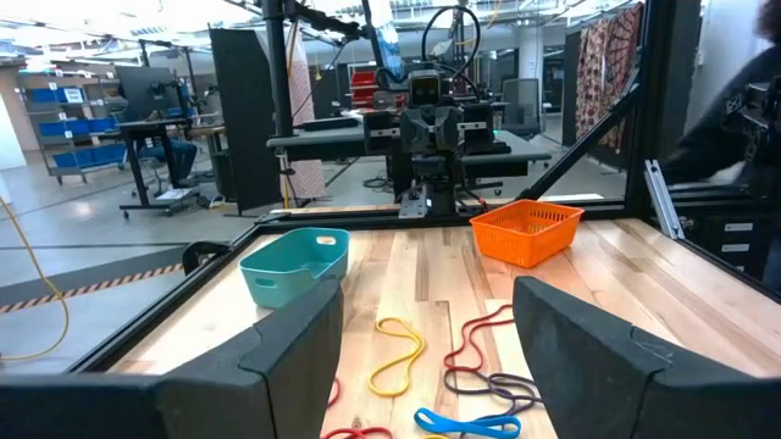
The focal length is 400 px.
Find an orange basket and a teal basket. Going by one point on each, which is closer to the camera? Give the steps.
Orange basket: pixel (546, 231), depth: about 55.6 cm
Teal basket: pixel (305, 257), depth: about 62.4 cm
Comparison: 55.6 < 62.4
Answer: orange basket
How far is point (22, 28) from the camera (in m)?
4.405
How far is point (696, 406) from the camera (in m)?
0.050
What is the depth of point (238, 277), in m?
0.604
